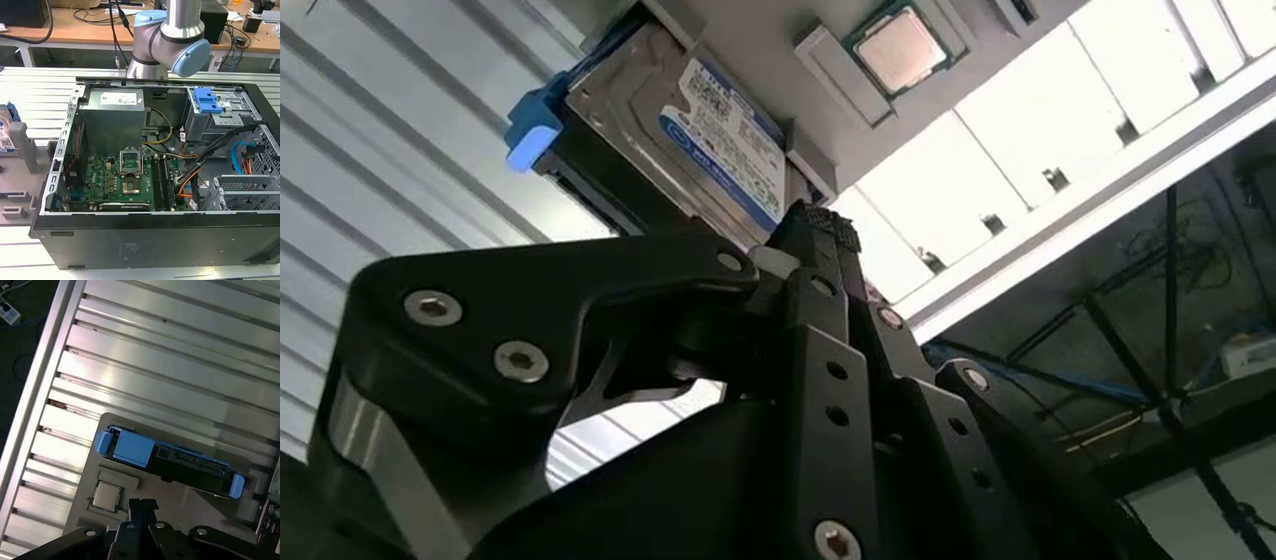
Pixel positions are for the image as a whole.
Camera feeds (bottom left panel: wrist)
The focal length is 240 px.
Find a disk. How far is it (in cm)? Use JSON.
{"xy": [174, 457], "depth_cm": 18.0}
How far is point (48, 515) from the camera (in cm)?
33.2
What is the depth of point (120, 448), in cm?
17.5
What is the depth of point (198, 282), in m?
0.345
